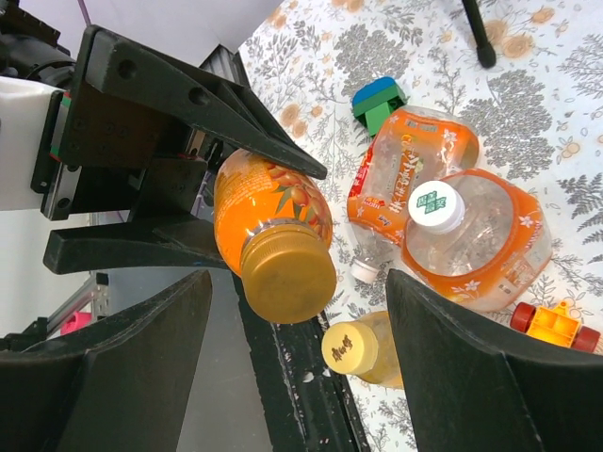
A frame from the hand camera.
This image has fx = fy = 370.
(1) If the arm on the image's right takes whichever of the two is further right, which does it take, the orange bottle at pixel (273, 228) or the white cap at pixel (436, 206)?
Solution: the white cap
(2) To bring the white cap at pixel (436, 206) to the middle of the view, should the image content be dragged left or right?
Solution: left
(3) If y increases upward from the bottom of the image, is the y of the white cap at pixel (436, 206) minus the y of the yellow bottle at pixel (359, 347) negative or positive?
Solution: positive
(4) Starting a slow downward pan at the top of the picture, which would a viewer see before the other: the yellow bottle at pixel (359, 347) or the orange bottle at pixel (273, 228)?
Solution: the orange bottle
